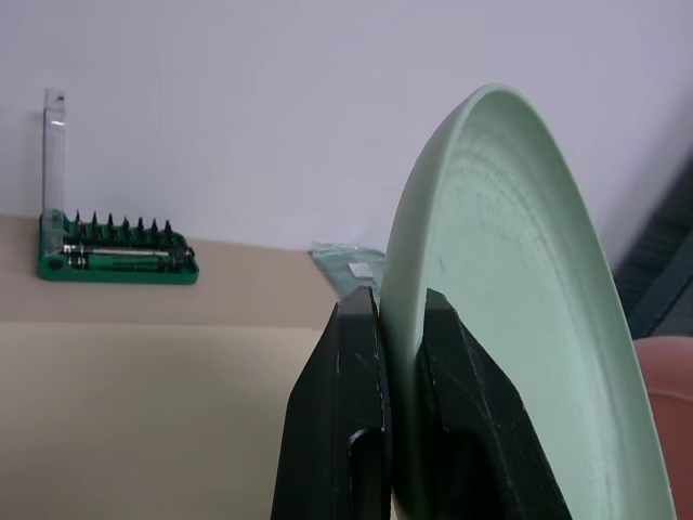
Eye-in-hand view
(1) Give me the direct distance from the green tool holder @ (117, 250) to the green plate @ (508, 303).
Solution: About 41.6 centimeters.
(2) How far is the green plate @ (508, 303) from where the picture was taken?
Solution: About 17.0 centimeters.
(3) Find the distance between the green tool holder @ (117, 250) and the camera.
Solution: About 44.9 centimeters.
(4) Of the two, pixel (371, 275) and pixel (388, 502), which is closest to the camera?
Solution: Pixel (388, 502).
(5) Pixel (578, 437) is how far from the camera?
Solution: About 19.0 centimeters.
